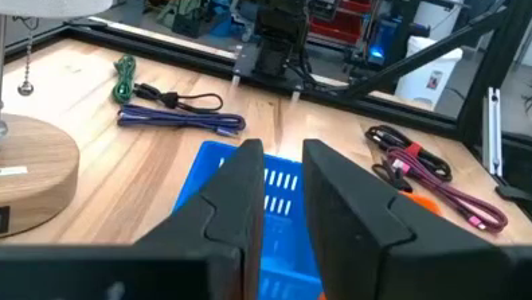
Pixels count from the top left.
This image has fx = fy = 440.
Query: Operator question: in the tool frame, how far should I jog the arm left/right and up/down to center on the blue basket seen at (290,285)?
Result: 0.7 in to the right, then 6.0 in down.
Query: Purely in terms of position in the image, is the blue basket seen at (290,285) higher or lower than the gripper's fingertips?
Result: Lower.
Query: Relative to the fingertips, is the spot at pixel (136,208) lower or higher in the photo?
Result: Lower.
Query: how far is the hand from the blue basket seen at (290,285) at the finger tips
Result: Around 7.6 in.
